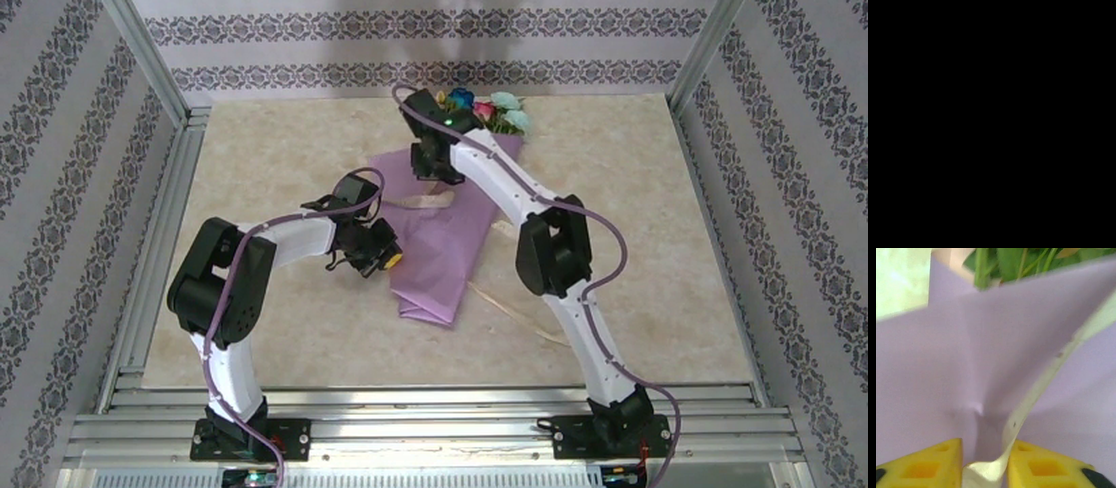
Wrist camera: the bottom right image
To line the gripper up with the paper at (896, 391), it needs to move 7.1cm to the left.
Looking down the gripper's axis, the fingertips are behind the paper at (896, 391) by 7.2cm.
